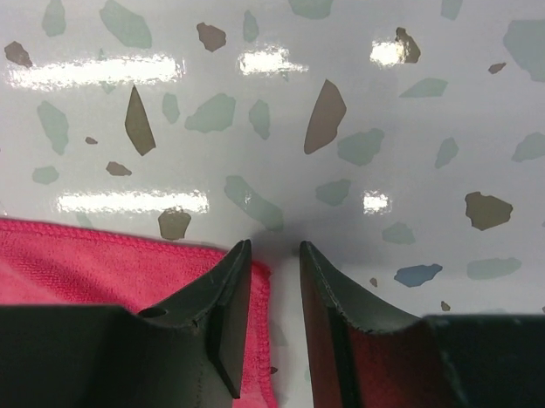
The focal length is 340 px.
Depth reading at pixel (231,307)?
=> Somewhere near 85mm.
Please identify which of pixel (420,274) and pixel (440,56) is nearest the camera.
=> Should be pixel (440,56).
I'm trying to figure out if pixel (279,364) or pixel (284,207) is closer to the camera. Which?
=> Pixel (284,207).
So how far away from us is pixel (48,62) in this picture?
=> Depth: 135mm.
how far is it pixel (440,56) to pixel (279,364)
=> Around 161mm, point to point.
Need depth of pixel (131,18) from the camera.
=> 125mm from the camera.
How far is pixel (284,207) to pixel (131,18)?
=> It's about 91mm.
